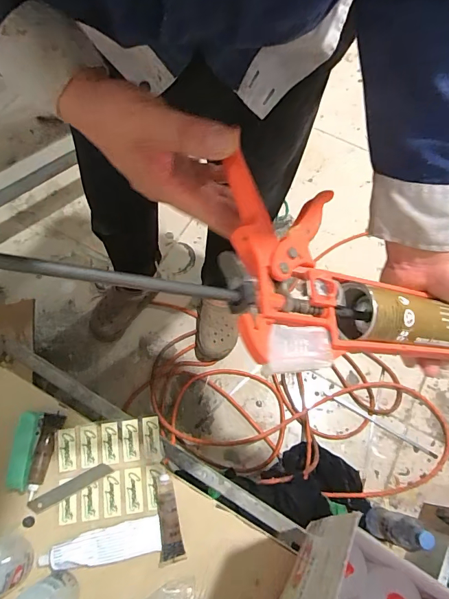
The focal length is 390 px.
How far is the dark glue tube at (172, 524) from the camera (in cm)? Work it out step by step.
Endpoints: (167, 472), (173, 563)
Real span: about 10.9 cm
Span in the image = sqrt((173 - 167)^2 + (563 - 472)^2) = 91 px
Depth = focal length * real span / span in the image = 390 * 10.9 / 91 = 46.7 cm
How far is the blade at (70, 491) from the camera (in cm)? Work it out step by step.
Endpoints: (30, 510), (109, 466)
Real span: about 11.2 cm
Span in the image = sqrt((109 - 30)^2 + (510 - 466)^2) = 90 px
Depth = focal length * real span / span in the image = 390 * 11.2 / 90 = 48.5 cm
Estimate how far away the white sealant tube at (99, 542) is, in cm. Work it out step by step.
Endpoints: (37, 563), (160, 532)
Real span: about 14.4 cm
Span in the image = sqrt((160 - 37)^2 + (563 - 532)^2) = 127 px
Depth = focal length * real span / span in the image = 390 * 14.4 / 127 = 44.2 cm
